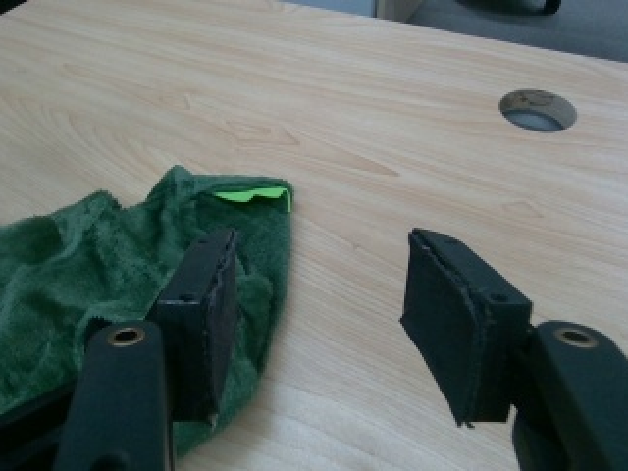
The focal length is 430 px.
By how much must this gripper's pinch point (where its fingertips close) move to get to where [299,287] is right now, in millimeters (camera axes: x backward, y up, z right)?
(-111, -21, -9)

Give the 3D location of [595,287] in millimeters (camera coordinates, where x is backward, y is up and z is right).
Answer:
(-218, -26, 138)

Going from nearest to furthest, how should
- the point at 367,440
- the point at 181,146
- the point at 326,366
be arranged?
the point at 367,440 < the point at 326,366 < the point at 181,146

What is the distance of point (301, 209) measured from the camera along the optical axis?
25.8 centimetres

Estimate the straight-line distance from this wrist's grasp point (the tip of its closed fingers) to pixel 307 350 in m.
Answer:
0.101

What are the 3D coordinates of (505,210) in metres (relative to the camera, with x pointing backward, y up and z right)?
(-0.251, 0.014, 0.109)

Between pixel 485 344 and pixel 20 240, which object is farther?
pixel 20 240

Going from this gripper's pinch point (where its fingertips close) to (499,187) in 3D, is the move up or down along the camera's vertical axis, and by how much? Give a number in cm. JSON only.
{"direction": "up", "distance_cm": 3.5}

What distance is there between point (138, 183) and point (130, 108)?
0.295ft

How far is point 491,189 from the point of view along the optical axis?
26.1 centimetres

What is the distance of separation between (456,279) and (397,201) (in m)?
0.181

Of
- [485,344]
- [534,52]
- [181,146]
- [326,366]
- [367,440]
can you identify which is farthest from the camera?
[534,52]

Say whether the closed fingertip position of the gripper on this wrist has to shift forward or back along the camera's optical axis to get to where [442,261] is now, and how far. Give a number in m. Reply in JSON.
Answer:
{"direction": "back", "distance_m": 0.025}

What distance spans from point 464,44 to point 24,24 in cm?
44.9

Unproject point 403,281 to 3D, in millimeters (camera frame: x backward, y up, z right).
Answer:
(-224, -24, 46)

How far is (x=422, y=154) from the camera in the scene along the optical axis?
11.16 inches

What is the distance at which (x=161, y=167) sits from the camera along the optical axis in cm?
28.6

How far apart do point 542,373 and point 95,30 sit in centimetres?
49.5

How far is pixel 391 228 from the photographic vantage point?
0.246 m

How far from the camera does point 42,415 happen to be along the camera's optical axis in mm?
60

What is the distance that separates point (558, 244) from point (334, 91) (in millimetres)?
189

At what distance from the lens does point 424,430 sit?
0.587 ft

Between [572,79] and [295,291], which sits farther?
[572,79]

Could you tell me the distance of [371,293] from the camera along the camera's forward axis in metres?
0.220

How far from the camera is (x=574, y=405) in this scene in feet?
0.184

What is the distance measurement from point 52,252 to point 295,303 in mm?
134

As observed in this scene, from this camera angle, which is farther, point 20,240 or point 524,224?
point 524,224
